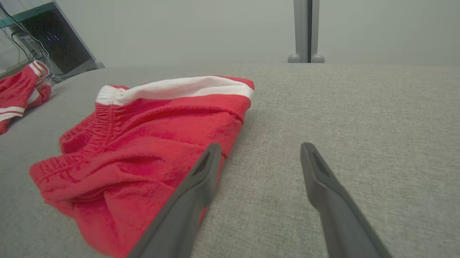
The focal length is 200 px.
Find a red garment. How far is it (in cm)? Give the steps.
Location: (134, 147)
Edges: (73, 217), (210, 76)
Apparent size = √((210 - 73)² + (217 - 76)²) = 197 px
Actual size ≈ 14.7 cm
Distance from the camera = focal length × actual size / apparent size = 200 × 14.7 / 197 = 14.9 cm
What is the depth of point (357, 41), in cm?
53.3
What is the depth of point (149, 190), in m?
0.12
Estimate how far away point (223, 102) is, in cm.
16.4
